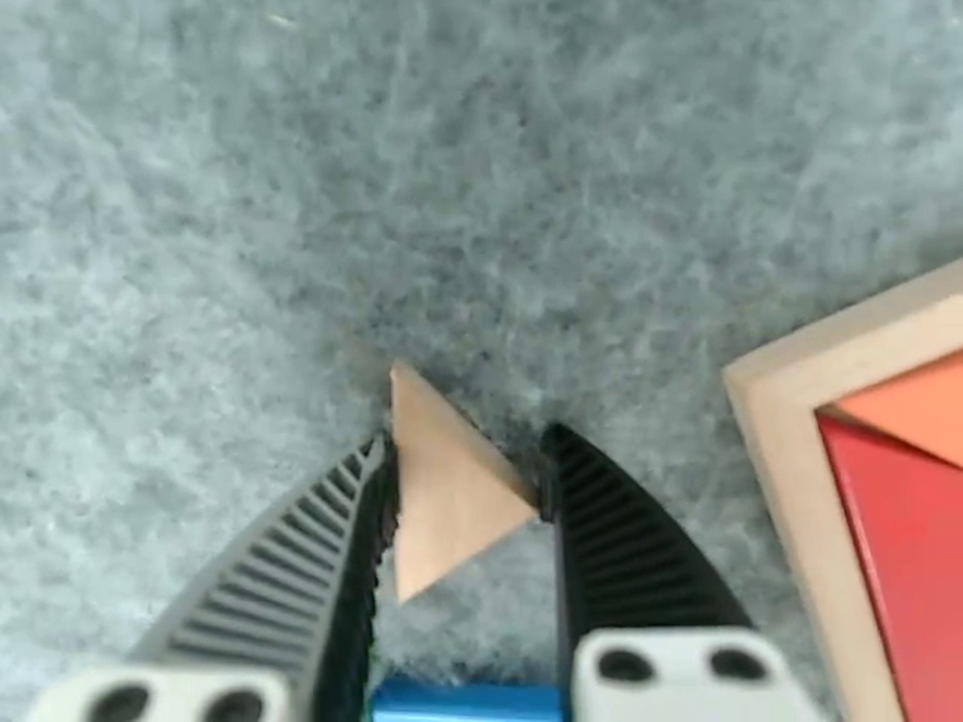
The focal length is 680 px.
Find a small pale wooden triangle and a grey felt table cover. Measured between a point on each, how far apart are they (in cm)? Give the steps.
Small pale wooden triangle: at (443, 489), depth ≈ 10.9 cm
Grey felt table cover: at (602, 182), depth ≈ 9.7 cm
Offset across the image ≈ 5.1 cm
Depth offset = 10.9 − 9.7 = 1.2 cm
Distance = √(offset across the image² + depth offset²) = √(5.1² + 1.2²) = 5.2 cm
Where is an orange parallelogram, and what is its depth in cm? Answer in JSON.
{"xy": [912, 412], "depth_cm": 10.7}
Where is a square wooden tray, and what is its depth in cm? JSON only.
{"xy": [775, 423], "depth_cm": 10.8}
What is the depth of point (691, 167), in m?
0.10
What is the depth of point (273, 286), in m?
0.10
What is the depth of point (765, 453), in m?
0.11
